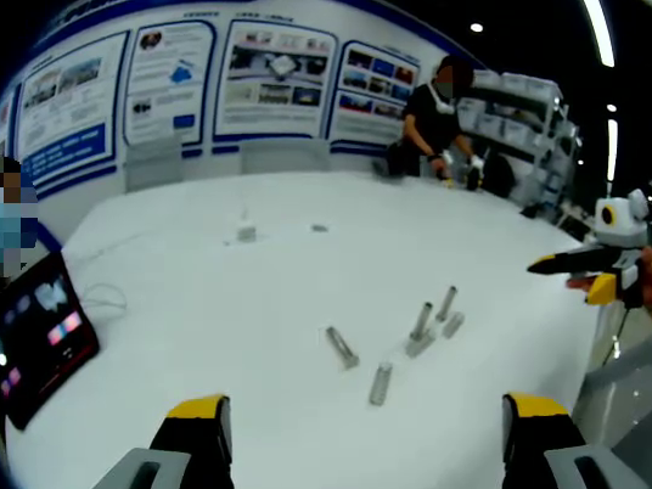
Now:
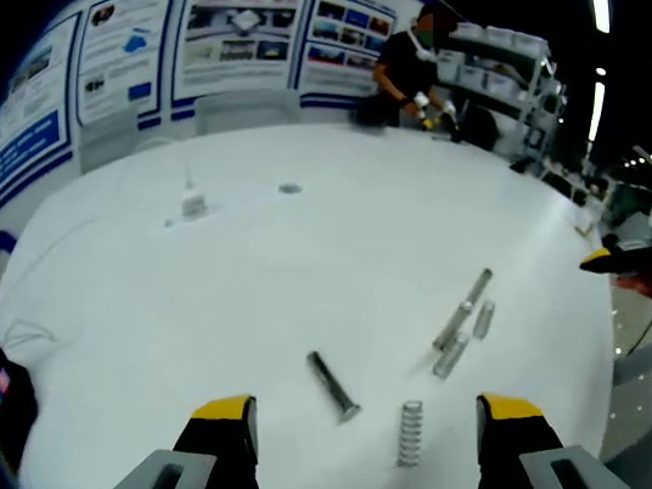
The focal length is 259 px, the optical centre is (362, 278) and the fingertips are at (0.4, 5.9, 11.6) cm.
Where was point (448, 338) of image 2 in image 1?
[418, 330]
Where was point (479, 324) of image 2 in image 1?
[448, 326]
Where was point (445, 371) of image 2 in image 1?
[413, 354]
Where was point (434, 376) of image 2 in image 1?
[407, 355]
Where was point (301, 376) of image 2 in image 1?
[317, 346]
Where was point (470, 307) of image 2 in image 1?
[440, 313]
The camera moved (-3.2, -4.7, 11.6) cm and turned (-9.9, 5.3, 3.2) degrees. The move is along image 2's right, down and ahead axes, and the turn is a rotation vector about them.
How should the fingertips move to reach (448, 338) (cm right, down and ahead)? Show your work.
Same point in image 1: (418, 330)
Lens distortion: small
Corrected for the turn = (418, 330) rotated by (9.9, -5.3, -3.2) degrees = (394, 282)
Parallax in y = 282 − 338 = -56 px
Pixels from centre = 282 − 278 = 4 px
Depth = (focal length × move down − pixels from centre × move ahead) / parallax = (259 × (-4.7) − 4 × 11.6) / (-56) = (-1217.3 − 46.4) / (-56) = -1263.7 / (-56) = 22.6 cm
Right of the camera ≈ 7.9 cm
Down from the camera ≈ 5.6 cm
From the fingertips = (right, down, depth) − fingertips = (7.9, 5.6, 22.6) − (0.4, 5.9, 11.6) = (7.5, -0.3, 11.0) cm
Is that point where the fingertips would close? no
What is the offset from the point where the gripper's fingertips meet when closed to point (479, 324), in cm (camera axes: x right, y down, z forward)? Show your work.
Same point in image 1: (448, 326)
Lens distortion: too large to triangulate
Estimated depth ≈ 25.4 cm
Right of the camera ≈ 12.5 cm
Down from the camera ≈ 4.9 cm
From the fingertips = (right, down, depth) − fingertips = (12.5, 4.9, 25.4) − (0.4, 5.9, 11.6) = (12.1, -1.0, 13.8) cm
Is that point where the fingertips would close? no
